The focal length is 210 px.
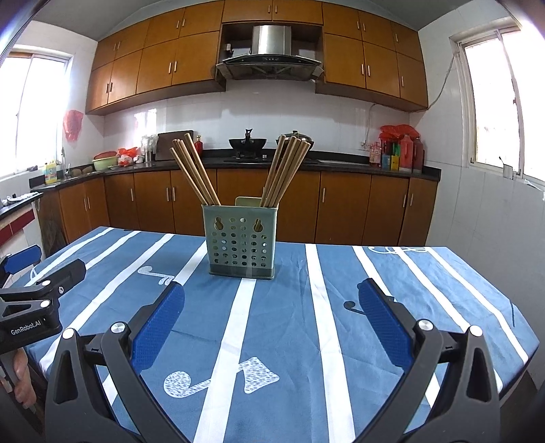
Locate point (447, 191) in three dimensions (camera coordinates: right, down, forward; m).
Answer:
(1.546, -0.266, 1.370)

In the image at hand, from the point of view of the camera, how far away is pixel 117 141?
6.260 ft

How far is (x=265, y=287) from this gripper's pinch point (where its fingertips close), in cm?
26.2

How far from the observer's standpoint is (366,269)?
44.1 cm

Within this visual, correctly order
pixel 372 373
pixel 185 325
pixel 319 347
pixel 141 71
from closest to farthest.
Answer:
pixel 372 373, pixel 319 347, pixel 185 325, pixel 141 71

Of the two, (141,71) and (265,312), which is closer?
(265,312)

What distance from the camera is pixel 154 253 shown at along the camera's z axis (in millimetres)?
463

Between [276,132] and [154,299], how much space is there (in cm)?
192.1

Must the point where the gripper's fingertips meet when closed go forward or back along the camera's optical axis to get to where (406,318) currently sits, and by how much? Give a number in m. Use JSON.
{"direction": "back", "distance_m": 0.061}

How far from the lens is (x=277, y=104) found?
1842 mm

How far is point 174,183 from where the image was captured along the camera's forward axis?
4.957 ft

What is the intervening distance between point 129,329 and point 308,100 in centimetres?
219.7

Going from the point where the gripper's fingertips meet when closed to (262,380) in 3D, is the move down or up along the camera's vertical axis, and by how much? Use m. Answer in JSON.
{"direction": "down", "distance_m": 0.149}

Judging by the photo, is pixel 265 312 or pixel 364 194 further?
pixel 364 194

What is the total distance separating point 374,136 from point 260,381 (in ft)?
7.590

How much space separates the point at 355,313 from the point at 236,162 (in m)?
1.420

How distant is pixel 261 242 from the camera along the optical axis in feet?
1.237

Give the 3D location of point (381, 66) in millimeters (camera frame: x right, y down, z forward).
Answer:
(1008, -1434, 1351)

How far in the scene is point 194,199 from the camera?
5.096ft

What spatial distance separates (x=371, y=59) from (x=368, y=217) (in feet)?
4.858

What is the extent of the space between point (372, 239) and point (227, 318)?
1.666 meters

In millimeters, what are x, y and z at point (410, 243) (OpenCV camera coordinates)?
(1318, 210, 1687)

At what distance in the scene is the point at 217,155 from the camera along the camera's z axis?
6.501 ft

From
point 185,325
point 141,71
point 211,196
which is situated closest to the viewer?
point 185,325

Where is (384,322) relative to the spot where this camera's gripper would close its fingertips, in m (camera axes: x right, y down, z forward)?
(0.050, 0.010, -0.051)

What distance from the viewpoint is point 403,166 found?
1.674m

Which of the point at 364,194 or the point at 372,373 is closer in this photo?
the point at 372,373
